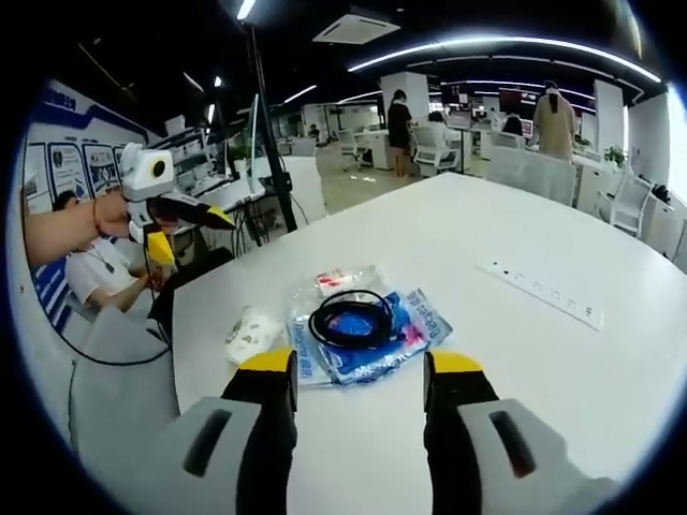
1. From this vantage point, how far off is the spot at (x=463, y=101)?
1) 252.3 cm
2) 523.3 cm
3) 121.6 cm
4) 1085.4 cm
1
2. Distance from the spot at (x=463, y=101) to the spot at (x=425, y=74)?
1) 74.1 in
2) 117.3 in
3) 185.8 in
2
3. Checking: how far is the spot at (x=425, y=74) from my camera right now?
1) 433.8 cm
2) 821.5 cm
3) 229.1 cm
1
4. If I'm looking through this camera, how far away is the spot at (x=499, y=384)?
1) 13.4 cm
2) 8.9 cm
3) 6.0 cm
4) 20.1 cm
4
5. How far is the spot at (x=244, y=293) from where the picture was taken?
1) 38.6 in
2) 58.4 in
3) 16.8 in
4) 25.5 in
3
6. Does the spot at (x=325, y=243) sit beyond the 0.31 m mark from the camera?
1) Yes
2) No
1
